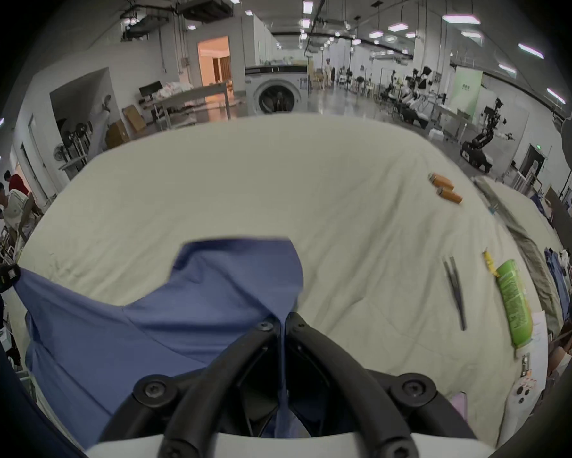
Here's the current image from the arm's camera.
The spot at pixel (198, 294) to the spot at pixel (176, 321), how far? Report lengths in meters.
0.033 metres
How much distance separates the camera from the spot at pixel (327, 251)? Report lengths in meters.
0.229 metres
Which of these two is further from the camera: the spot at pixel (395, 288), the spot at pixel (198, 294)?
the spot at pixel (395, 288)
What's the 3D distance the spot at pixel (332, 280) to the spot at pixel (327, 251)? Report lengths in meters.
0.041 metres
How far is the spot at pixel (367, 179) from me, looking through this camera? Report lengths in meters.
0.340 metres
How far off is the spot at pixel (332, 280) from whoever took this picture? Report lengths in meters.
0.202 metres
